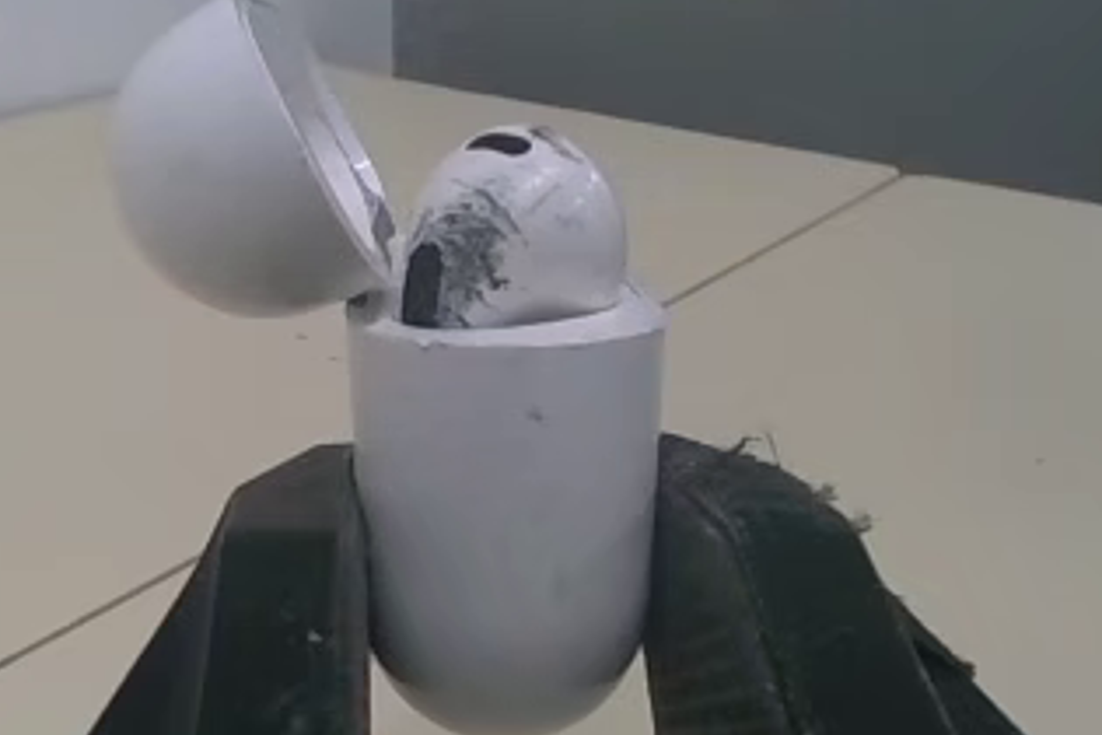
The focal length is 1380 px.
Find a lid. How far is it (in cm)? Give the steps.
Position in the image: (257, 208)
Edges: (164, 34), (310, 309)
Apparent size = sqrt((310 - 164)**2 + (309 - 34)**2) = 311 px
True size ~ 1.9 cm
Distance = focal length * true size / apparent size = 1380 * 1.9 / 311 = 8.4 cm
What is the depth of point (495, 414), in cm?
7.8
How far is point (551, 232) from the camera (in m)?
0.08
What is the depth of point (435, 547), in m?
0.08
